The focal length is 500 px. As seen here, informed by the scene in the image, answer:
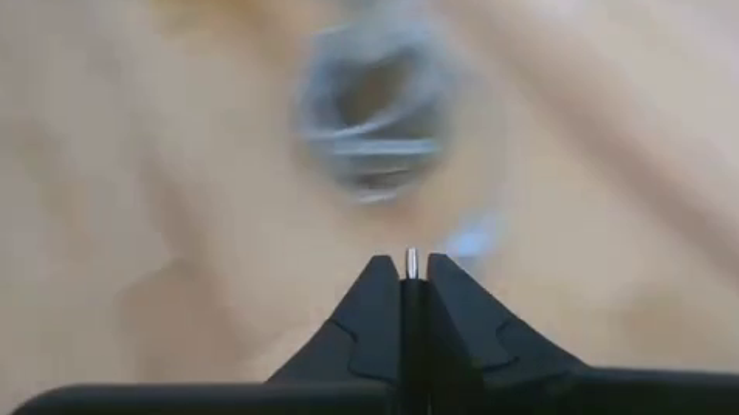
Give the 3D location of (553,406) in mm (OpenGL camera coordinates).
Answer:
(17, -18, -47)

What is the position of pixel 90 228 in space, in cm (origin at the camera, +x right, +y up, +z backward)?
(-18.1, -1.4, -32.1)

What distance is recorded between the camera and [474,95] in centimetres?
33.7

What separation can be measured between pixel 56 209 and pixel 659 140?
1.287 ft

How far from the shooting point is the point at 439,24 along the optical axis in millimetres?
366

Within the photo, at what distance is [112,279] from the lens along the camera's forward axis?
304mm

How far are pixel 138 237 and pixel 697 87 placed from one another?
373 mm

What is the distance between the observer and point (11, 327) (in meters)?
0.297

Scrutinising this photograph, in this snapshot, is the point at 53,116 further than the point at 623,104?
Yes

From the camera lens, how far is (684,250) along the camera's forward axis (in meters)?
0.285

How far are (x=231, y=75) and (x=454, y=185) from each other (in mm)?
182

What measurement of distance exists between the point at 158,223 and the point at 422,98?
190 mm

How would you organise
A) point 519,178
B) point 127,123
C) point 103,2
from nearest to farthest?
1. point 519,178
2. point 127,123
3. point 103,2

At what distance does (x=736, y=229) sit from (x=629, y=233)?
0.058 meters

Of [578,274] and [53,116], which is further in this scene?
[53,116]

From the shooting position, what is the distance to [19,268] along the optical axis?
0.313m

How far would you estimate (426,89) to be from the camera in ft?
1.115

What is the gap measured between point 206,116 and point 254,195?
7.6 centimetres

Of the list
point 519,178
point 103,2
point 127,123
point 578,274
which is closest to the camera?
point 578,274

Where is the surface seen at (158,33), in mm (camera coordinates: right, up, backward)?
(-167, 138, -388)

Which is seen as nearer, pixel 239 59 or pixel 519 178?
pixel 519 178

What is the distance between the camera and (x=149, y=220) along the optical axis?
319 mm

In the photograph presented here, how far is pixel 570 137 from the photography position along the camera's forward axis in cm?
31.9
